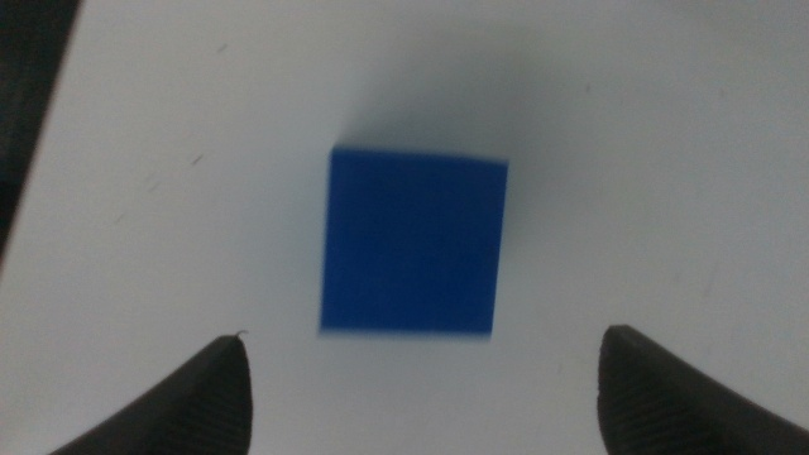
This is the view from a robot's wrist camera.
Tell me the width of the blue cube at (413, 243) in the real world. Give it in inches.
1.9 inches
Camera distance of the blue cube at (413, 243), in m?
0.159 meters
